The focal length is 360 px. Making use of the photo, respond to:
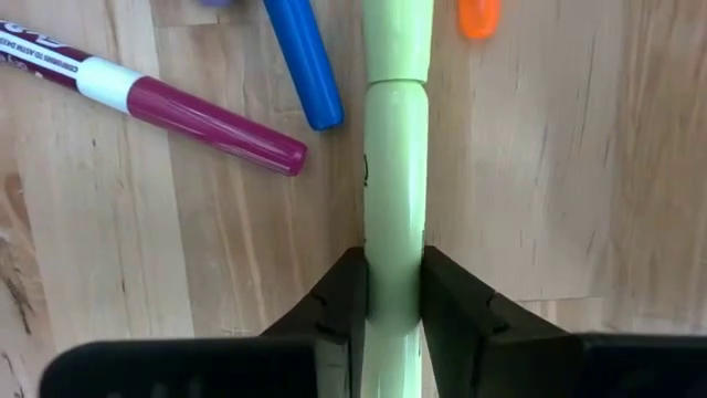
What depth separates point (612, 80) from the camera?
10.1 cm

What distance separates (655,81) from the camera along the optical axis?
0.102 metres

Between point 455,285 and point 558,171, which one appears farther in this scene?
point 558,171

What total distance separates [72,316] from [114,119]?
6.2 cm

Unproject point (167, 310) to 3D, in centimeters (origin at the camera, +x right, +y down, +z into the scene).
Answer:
(-5.9, 3.4, 10.9)

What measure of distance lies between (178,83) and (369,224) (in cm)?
6.6

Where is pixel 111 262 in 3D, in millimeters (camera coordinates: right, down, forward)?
(-75, 19, 106)

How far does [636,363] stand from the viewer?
0.115 ft

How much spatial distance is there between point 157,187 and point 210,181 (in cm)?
1.6

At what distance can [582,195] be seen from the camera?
4.21 inches

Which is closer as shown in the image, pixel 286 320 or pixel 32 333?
pixel 286 320

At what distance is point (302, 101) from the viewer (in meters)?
0.095

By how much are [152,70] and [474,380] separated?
10.8 cm

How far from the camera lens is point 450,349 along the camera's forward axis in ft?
0.238

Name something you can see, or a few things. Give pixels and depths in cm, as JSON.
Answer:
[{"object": "pale green marker", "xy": [393, 166], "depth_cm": 8.7}]

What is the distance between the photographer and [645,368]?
3.5cm

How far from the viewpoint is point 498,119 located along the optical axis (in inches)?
4.03

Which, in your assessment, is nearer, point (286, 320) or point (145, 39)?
point (286, 320)
